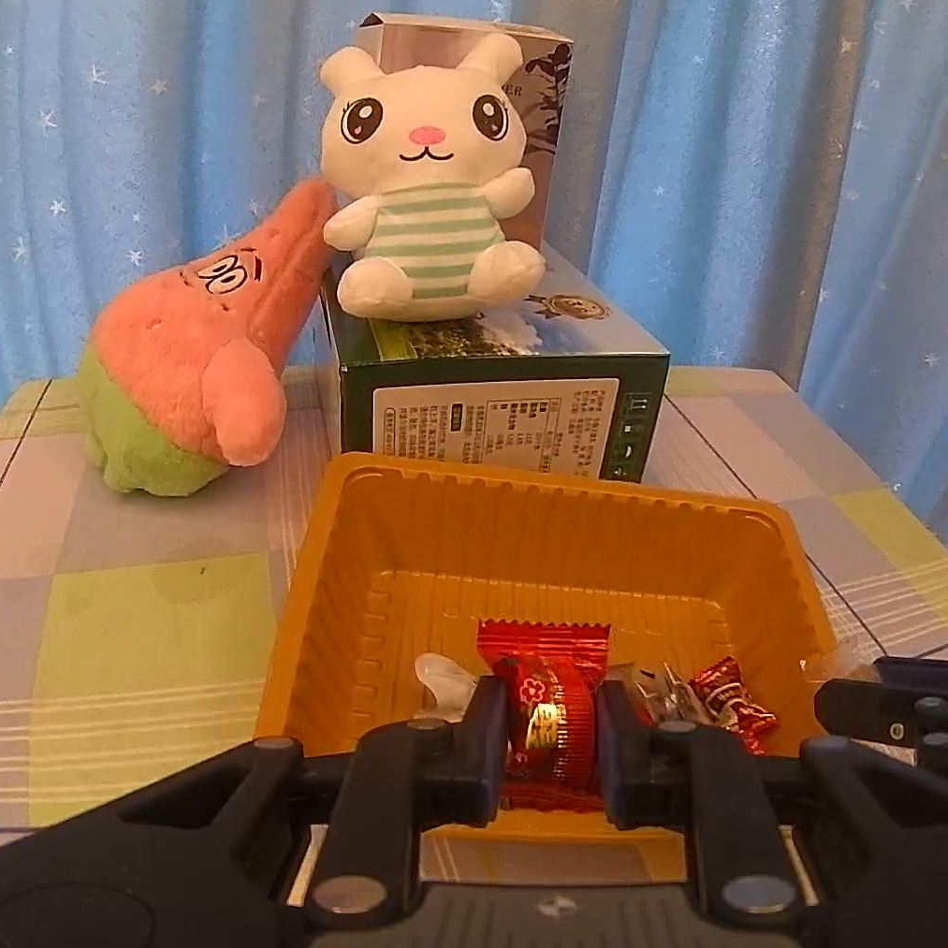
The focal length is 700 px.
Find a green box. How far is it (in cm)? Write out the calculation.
Location: (550, 382)
Edges: (330, 338), (665, 374)
Size in pixels = √((665 - 330)² + (374 - 338)²) = 337 px
Actual size ≈ 20.8 cm
Depth = focal length · actual size / size in pixels = 700 · 20.8 / 337 = 43.2 cm
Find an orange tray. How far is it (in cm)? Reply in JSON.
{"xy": [415, 551], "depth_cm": 40.6}
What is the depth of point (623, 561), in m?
0.42
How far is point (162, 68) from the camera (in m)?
0.51
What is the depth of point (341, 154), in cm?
34.7
